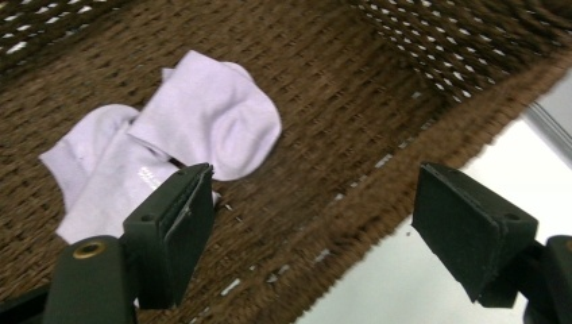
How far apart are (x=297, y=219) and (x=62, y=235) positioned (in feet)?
0.513

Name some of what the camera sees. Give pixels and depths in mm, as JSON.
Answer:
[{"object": "brown wicker basket", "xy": [351, 115], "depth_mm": 236}]

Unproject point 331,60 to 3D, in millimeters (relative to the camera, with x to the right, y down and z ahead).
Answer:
(37, -86, 246)

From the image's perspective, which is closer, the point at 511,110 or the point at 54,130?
the point at 511,110

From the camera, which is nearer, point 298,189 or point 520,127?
point 298,189

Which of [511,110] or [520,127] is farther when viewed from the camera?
[520,127]

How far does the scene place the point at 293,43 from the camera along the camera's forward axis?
0.248m

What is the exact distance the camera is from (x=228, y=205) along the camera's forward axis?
21.9 centimetres

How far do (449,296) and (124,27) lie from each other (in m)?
0.336

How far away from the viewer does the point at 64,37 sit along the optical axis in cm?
24.1

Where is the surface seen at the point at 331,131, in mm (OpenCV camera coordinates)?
(35, -24, 233)

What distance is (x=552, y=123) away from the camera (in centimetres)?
24.4

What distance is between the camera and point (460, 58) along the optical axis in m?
0.198

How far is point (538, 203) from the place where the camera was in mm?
234

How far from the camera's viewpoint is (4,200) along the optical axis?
21.2cm

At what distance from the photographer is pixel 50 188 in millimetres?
216

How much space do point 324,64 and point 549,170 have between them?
206 mm

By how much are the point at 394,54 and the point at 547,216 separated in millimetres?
179
